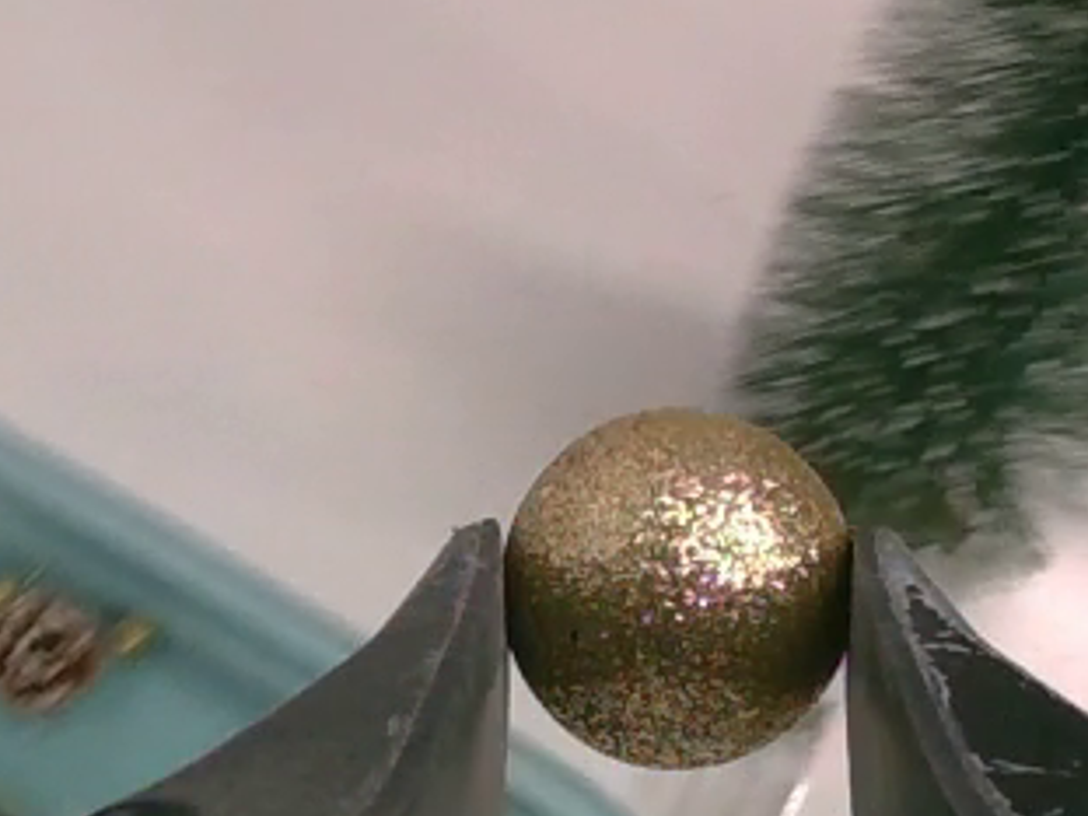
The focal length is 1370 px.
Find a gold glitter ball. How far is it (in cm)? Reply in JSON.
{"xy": [680, 583], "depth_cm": 13.5}
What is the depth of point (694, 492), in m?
0.139
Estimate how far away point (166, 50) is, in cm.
57.5
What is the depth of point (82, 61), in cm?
57.5
